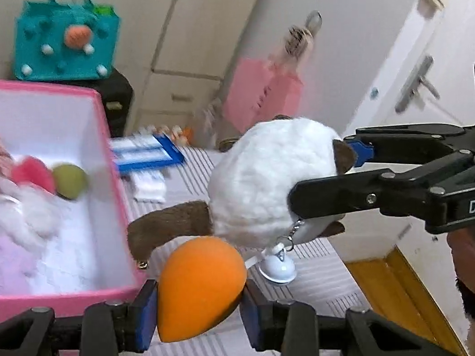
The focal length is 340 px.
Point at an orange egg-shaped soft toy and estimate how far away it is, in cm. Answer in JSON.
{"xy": [201, 284], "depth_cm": 13.2}
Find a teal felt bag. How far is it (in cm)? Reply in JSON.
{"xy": [61, 42], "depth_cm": 76.6}
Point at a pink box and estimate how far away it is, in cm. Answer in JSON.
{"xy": [48, 123], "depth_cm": 38.1}
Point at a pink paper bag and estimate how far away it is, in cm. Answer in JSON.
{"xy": [261, 92], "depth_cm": 108.2}
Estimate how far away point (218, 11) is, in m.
1.105
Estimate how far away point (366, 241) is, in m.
1.458
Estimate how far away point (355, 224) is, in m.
1.300
